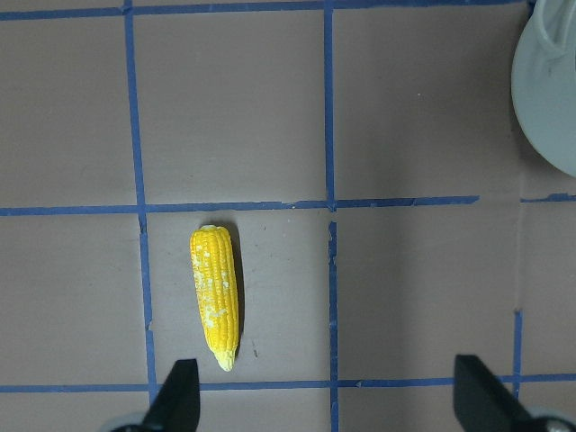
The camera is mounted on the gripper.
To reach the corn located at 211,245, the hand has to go left.
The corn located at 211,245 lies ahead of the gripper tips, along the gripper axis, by 327 millimeters.
